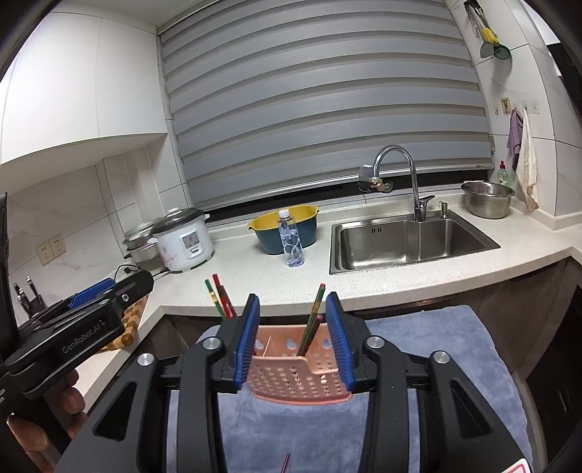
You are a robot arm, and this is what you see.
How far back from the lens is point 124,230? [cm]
97.7 cm
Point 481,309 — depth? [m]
0.467 m
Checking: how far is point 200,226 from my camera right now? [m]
0.874 m
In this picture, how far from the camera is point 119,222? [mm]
950 mm
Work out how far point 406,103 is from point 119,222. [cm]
155.5 cm
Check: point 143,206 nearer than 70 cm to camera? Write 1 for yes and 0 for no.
0
